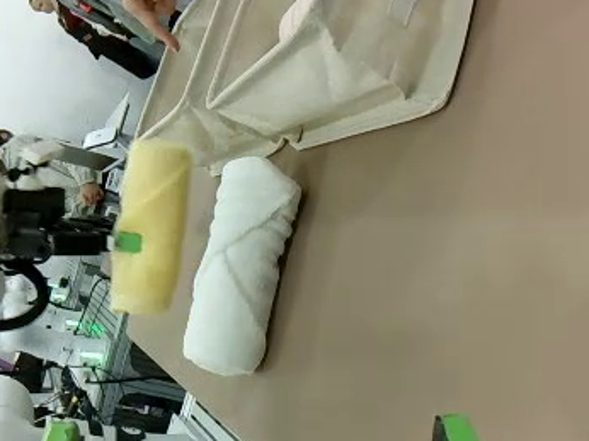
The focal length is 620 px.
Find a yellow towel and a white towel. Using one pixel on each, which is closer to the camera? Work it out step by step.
Yellow towel: at (148, 227), depth ≈ 72.8 cm
White towel: at (245, 269), depth ≈ 59.2 cm
Compare the depths: 59.2 < 72.8
Answer: white towel
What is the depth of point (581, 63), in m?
0.33
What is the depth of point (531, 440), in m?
0.30
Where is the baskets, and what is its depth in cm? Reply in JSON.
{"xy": [353, 4], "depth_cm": 41.0}
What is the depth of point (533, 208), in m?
0.35
